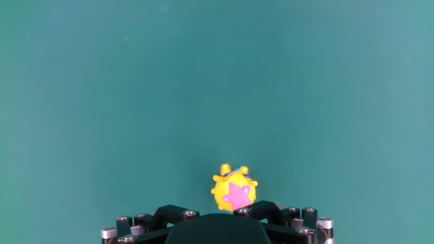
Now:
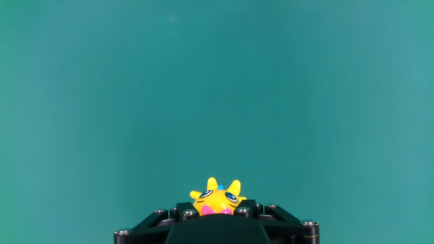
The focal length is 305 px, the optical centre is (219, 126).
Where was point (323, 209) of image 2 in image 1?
[318, 194]
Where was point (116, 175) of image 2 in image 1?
[112, 170]
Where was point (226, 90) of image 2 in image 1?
[220, 81]
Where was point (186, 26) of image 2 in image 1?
[179, 19]
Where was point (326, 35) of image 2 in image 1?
[316, 26]
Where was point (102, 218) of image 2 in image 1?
[98, 214]
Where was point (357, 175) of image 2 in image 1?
[349, 160]
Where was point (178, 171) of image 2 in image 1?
[175, 163]
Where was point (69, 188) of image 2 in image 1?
[63, 185]
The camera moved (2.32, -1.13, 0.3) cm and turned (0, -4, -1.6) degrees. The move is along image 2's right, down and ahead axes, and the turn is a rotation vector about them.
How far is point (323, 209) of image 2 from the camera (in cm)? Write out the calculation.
In image 1: (318, 194)
Lens distortion: small
Corrected for the turn = (318, 194) rotated by (0, 4, 1.6) degrees = (340, 199)
Disparity in x = 340 − 323 = 17 px
Pixels from centre = 340 − 219 = 121 px
Depth = (focal length × move right − pixels from centre × move ahead) / disparity = (305 × 2.32 − 121 × 0.3) / 17 = (707.6 − 36.3) / 17 = 671.3 / 17 = 39.5 cm
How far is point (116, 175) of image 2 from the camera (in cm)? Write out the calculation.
In image 1: (112, 170)
Lens distortion: small
Corrected for the turn = (112, 170) rotated by (0, 4, 1.6) degrees = (134, 166)
Disparity in x = 134 − 116 = 18 px
Pixels from centre = 134 − 219 = -85 px
Depth = (focal length × move right − pixels from centre × move ahead) / disparity = (305 × 2.32 − (-85) × 0.3) / 18 = (707.6 − (-25.5)) / 18 = 733.1 / 18 = 40.7 cm
